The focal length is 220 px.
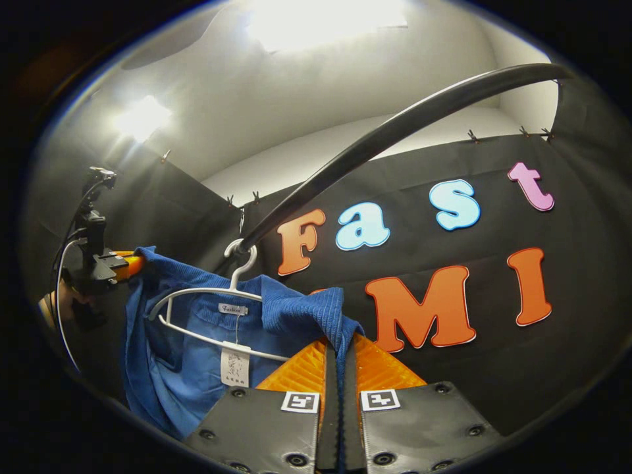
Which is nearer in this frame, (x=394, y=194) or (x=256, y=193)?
(x=394, y=194)

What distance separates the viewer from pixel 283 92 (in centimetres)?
146.7

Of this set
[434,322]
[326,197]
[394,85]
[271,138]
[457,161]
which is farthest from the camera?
[271,138]

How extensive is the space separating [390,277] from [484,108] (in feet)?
7.11

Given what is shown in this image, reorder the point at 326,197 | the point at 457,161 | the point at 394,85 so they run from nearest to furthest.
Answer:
the point at 457,161, the point at 326,197, the point at 394,85

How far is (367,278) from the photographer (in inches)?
30.18

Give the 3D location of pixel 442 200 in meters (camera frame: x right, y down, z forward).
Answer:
(0.511, -0.175, 0.740)

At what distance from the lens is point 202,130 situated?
5.639ft

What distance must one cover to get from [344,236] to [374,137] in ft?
2.62

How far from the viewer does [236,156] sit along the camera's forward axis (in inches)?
86.99

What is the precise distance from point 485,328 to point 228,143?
103.75 inches

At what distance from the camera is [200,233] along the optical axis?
1.07 meters

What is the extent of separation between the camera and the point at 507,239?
1.679 ft

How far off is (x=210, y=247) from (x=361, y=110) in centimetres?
189.9

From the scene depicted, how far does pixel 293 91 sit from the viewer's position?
4.819 feet

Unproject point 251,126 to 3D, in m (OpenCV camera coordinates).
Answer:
(-0.690, -1.286, 1.835)

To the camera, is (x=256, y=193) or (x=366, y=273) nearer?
(x=366, y=273)

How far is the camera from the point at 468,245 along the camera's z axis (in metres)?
0.60

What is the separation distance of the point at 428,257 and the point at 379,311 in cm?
28.3

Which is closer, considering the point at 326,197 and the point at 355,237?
the point at 355,237

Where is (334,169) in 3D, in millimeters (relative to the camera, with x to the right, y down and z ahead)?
(13, -58, 151)

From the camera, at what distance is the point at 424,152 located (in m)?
0.91

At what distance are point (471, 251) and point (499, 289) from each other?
0.19 meters
